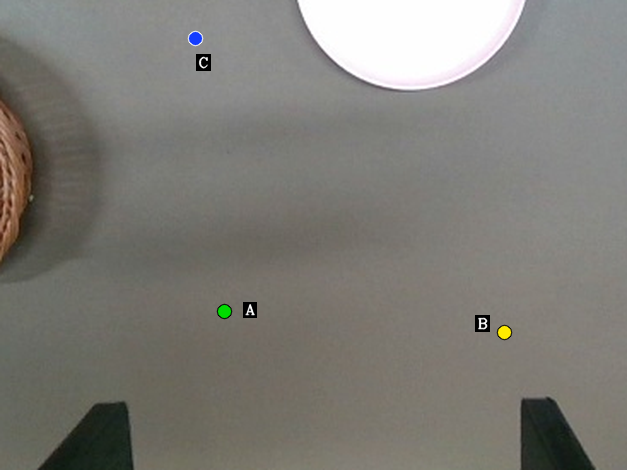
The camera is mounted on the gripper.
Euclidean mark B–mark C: 405mm
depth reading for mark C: 595mm
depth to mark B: 647mm
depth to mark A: 681mm
